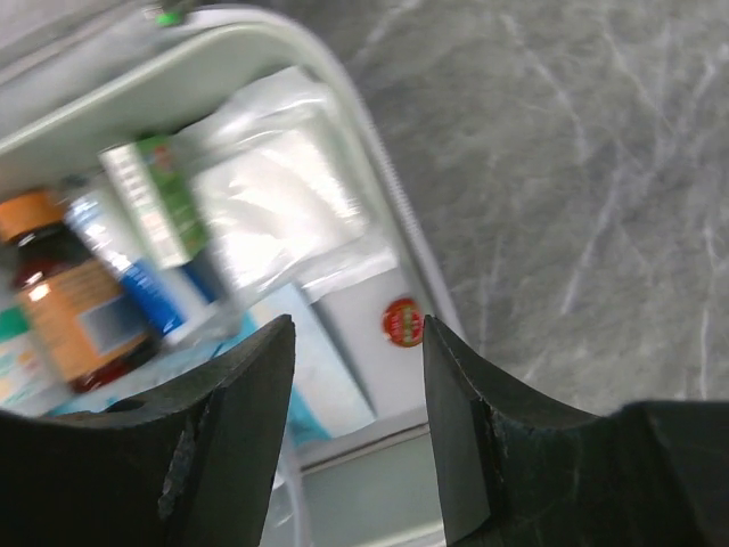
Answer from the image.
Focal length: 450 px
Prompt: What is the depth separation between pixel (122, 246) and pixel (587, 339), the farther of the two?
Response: approximately 0.038 m

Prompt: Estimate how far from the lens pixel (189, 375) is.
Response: approximately 0.094 m

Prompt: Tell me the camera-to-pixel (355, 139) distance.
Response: approximately 0.159 m

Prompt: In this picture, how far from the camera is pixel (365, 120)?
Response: approximately 0.154 m

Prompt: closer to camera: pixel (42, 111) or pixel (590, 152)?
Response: pixel (42, 111)

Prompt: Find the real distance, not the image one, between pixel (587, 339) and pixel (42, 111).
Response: approximately 0.277 m

